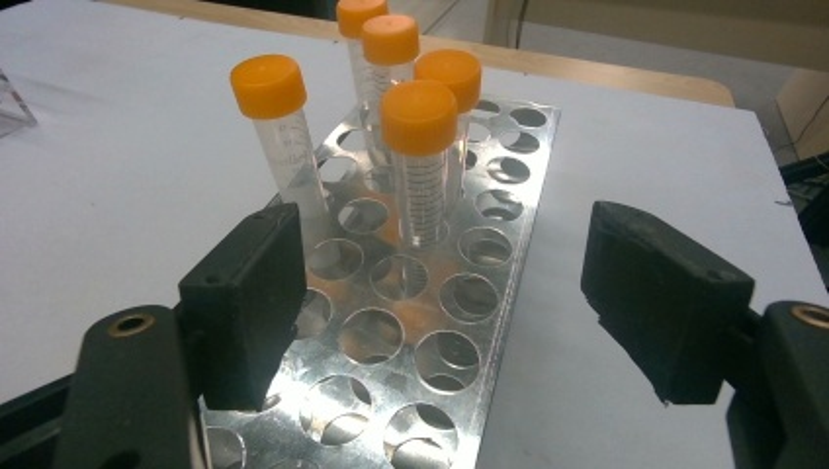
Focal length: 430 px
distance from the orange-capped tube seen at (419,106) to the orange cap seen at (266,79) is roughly 4.6 cm
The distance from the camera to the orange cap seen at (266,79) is 12.1 cm.
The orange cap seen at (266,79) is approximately 2.0 cm in width.
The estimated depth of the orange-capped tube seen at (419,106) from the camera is 11.0 cm.
